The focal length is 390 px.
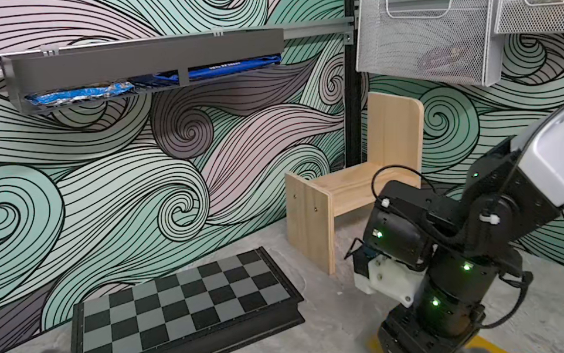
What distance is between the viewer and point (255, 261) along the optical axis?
676 mm

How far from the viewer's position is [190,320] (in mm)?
557

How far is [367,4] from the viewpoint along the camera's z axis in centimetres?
80.5

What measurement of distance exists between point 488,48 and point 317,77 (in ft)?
1.186

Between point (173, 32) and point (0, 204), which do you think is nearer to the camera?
point (0, 204)

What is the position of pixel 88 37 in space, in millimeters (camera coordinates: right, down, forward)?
(-299, -201, 578)

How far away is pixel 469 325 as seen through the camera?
434mm

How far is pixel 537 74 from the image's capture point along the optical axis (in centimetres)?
69.5

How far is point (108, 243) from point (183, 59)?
344 mm

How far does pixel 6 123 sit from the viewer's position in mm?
537

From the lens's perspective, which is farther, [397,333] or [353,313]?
[353,313]

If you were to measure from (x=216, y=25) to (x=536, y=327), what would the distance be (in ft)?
2.191

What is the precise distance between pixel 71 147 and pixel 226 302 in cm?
33.0

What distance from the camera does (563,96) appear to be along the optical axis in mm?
679

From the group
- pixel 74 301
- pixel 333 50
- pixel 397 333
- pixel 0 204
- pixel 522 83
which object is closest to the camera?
pixel 397 333

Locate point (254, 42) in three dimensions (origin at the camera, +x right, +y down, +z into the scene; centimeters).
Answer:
(-4.4, -19.4, 59.5)

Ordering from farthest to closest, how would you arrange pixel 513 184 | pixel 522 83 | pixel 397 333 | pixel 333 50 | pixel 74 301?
pixel 333 50 → pixel 522 83 → pixel 74 301 → pixel 397 333 → pixel 513 184

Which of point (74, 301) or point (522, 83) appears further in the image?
point (522, 83)

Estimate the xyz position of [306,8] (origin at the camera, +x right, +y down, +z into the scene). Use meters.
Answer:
(0.051, -0.343, 0.838)

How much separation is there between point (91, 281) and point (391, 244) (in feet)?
1.694

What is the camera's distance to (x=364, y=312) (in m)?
0.612

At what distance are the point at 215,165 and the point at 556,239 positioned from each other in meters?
0.641

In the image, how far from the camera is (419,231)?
40.8 centimetres
